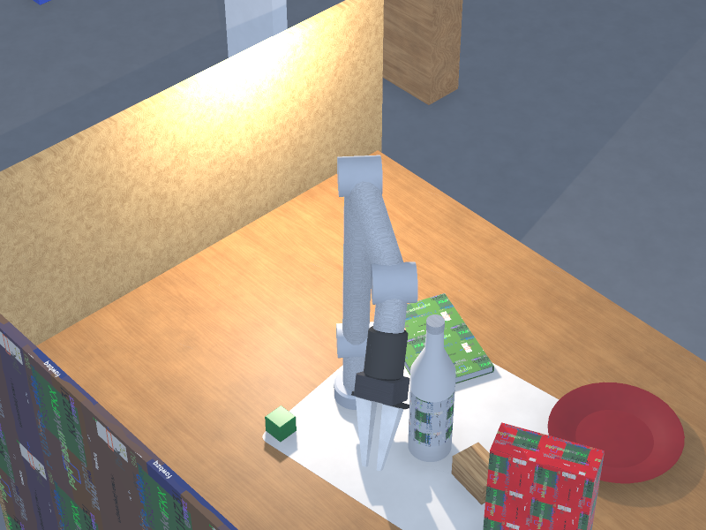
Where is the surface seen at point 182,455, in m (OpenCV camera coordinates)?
(-0.297, 0.331, 2.661)

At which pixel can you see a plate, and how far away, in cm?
(620, 429), 269.8 cm

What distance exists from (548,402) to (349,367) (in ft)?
1.213

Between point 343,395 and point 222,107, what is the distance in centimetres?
60.3

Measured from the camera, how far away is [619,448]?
2666 mm

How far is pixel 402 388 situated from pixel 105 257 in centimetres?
84.4

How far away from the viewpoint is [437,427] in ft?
8.499

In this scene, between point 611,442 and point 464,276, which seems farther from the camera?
point 464,276

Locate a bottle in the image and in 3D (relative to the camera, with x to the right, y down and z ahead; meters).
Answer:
(431, 397), at (0.131, 0.219, 2.541)

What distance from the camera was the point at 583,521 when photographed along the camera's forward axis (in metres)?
2.394

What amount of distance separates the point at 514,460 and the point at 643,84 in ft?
9.012

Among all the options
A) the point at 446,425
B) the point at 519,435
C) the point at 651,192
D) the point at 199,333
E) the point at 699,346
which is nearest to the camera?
the point at 519,435

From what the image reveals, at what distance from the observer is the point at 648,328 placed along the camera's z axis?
289.7 cm

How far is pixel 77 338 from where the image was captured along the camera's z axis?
113.32 inches

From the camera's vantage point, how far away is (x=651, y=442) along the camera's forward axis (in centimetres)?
267.5

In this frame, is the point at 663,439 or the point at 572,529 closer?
the point at 572,529

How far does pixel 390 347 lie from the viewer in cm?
223.2

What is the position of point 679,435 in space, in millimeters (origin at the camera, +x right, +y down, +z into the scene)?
(570, 296, 2667)

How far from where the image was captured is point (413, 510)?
101.15 inches
